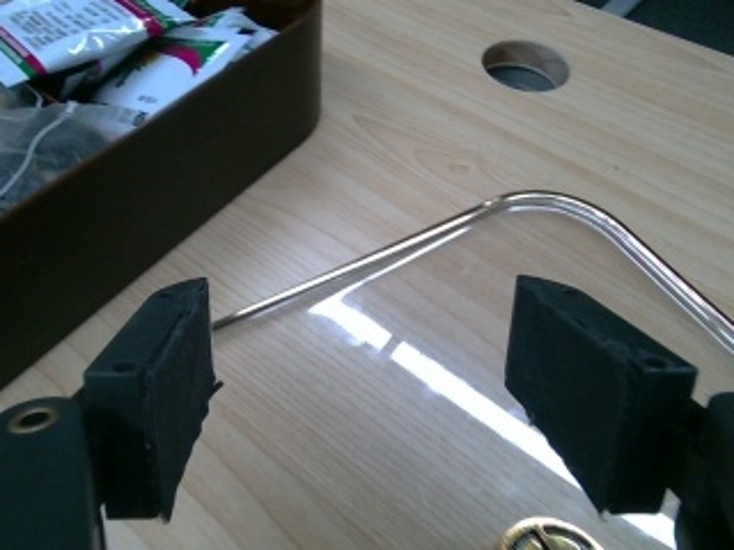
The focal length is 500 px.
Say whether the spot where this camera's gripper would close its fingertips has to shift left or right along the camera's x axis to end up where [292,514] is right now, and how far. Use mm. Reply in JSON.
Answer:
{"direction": "left", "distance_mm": 21}

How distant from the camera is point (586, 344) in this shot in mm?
79

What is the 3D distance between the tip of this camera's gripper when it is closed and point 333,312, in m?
0.087

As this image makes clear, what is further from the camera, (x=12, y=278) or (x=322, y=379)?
(x=322, y=379)

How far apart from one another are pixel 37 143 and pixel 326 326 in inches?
4.82

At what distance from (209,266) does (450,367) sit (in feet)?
0.345

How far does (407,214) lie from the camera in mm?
229

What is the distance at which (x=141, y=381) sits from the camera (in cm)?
6.2

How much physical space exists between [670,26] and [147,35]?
1754mm

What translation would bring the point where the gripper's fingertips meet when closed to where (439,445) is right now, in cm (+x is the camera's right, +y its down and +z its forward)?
(2.7, 5.2, 6.1)

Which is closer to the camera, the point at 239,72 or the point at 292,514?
the point at 292,514

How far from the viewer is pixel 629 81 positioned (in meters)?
0.296

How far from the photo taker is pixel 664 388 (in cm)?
7.0

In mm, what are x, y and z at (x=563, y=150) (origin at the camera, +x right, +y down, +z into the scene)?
(98, -63, 261)

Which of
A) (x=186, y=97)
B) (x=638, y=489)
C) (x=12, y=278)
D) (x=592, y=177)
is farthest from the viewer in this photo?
(x=592, y=177)

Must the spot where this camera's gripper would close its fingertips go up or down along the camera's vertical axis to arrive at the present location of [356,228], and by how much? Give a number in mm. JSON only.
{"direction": "up", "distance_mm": 27}

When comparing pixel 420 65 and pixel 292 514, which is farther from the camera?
pixel 420 65

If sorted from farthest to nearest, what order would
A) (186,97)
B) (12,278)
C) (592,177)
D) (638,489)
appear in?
(592,177)
(186,97)
(12,278)
(638,489)

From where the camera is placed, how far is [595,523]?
6.50 inches

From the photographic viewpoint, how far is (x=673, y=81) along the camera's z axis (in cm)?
29.8

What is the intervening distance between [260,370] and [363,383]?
0.038 m

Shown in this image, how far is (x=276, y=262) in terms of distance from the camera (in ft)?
0.684

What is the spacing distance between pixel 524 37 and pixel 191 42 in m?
0.206

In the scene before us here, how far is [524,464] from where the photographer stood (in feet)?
0.568

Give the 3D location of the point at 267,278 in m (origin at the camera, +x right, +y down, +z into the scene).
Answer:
(-0.042, 0.001, 0.204)

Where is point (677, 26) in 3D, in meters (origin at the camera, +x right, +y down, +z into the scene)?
(0.893, -0.721, 1.529)

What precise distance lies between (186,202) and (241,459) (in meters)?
0.102
